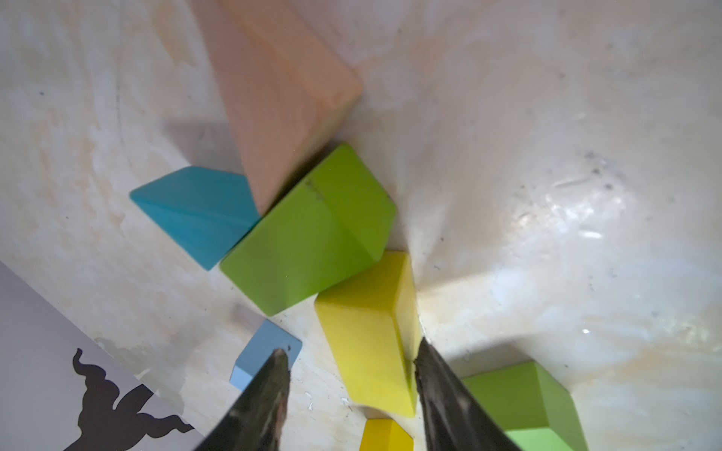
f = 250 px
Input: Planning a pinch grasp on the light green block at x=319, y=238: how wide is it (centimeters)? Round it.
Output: 3 centimeters wide.
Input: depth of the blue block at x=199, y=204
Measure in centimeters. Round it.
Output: I'd say 9 centimeters.
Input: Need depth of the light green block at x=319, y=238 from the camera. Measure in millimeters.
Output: The light green block at x=319, y=238 sits about 73 millimeters away.
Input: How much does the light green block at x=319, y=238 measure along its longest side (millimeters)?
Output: 65 millimeters, roughly.
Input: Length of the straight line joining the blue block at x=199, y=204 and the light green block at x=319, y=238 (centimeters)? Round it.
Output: ~5 centimeters
